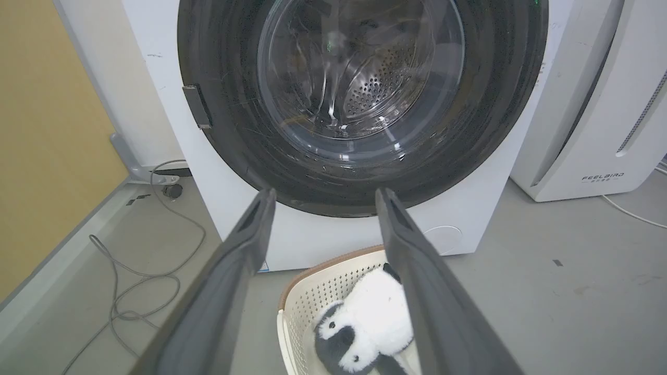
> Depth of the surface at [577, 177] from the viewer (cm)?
I'd say 73.1 centimetres.
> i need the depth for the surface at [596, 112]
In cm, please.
Estimated at 59.4 centimetres.
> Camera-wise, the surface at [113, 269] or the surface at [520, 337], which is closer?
That would be the surface at [520, 337].
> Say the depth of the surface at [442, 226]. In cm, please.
58.0 centimetres, roughly.
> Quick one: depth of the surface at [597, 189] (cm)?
Depth: 76.8 centimetres.
